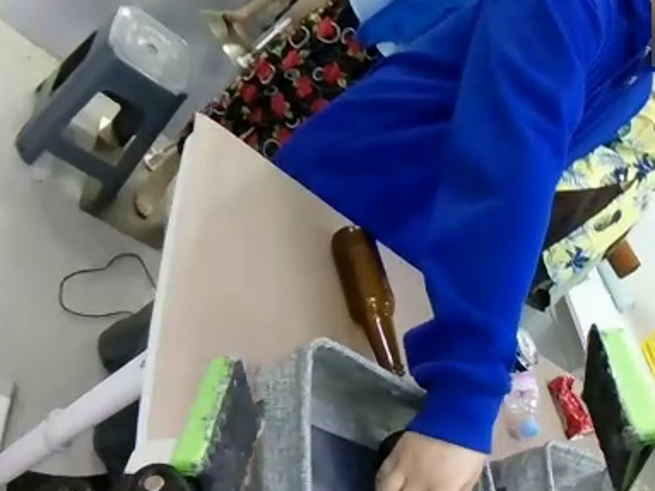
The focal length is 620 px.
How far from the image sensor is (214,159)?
682 millimetres

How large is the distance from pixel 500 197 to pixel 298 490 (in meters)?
0.321

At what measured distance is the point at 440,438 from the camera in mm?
534

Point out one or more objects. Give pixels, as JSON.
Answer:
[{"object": "red can", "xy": [570, 402]}]

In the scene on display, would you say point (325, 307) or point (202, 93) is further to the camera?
point (202, 93)

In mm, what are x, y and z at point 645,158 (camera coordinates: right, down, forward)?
(751, -199, 1323)

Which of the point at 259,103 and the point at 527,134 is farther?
the point at 259,103

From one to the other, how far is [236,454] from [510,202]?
483 mm

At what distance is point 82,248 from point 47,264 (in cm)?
11.6

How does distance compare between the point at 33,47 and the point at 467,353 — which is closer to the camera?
the point at 467,353

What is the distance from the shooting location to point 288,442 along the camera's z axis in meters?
0.457

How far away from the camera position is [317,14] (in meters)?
1.430

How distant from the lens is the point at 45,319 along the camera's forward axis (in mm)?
1221

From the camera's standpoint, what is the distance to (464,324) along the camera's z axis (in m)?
0.547

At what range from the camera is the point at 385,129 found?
865mm

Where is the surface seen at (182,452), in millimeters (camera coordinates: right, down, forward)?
(-28, 39, 110)

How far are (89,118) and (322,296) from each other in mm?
1104

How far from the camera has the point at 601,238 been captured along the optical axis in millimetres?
1421
